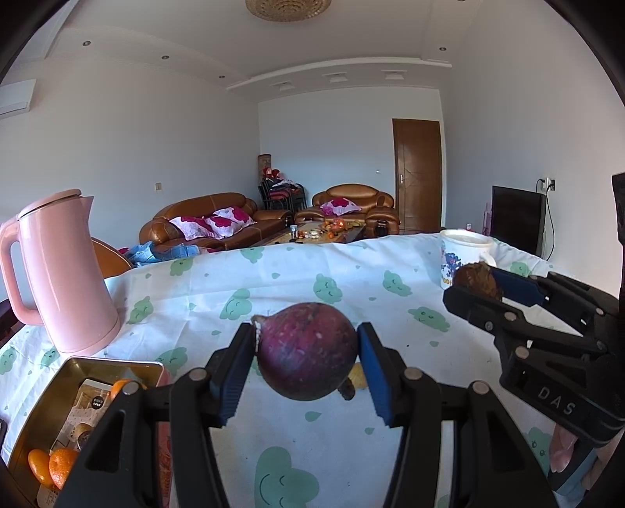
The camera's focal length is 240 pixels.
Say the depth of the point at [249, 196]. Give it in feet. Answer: 13.7ft.
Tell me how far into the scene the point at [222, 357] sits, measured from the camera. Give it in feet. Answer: 0.3ft.
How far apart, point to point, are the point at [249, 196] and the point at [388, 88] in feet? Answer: 11.0ft.
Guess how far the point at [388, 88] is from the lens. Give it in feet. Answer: 10.7ft.
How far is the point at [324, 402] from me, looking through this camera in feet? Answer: 0.6ft.
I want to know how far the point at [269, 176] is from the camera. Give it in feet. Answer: 13.4ft.
